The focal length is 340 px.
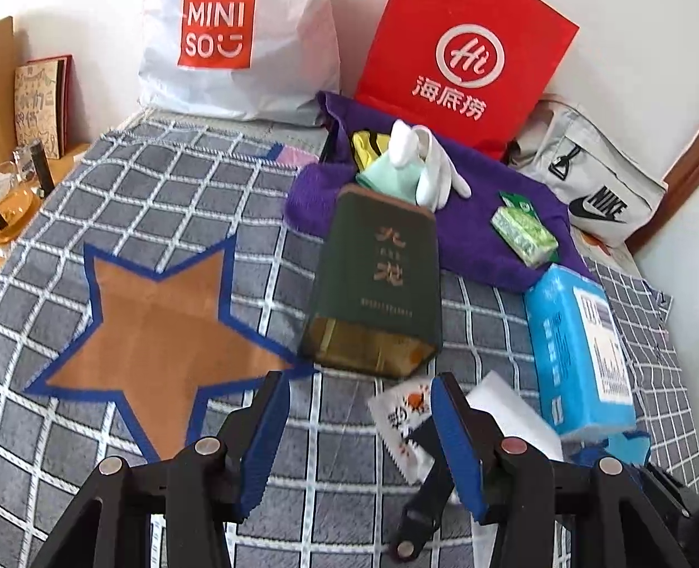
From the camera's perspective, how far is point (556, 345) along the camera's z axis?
0.258 m

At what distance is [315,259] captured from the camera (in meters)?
0.279

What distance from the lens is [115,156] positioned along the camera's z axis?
271mm

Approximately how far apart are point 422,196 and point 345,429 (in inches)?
8.95

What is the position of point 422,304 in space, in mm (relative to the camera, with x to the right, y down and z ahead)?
(43, 12, 200)

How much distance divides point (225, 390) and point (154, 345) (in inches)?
2.21

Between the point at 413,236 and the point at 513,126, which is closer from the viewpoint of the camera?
the point at 413,236

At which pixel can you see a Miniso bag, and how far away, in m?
(243,18), 0.237 m

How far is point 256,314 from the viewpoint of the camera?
230 millimetres

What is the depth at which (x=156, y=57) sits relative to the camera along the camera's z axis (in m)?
0.278

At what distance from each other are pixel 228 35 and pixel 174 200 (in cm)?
17.0

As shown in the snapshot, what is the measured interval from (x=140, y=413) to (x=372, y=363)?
15.1 cm

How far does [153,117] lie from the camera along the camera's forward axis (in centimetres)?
32.4

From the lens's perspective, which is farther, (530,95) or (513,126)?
(513,126)

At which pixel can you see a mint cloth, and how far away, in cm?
(388, 179), 32.2 cm

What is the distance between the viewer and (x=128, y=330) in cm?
19.2

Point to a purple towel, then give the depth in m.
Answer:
(477, 218), 0.378 m

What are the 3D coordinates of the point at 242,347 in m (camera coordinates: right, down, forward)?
(-0.070, 0.041, 0.214)

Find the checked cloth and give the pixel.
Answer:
[59, 441]

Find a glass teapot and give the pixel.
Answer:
(12, 202)

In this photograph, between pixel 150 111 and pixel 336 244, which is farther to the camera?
pixel 150 111

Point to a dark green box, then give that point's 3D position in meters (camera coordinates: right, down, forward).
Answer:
[374,285], at (0.015, 0.001, 0.198)

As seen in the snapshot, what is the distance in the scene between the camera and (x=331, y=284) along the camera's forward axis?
0.627ft
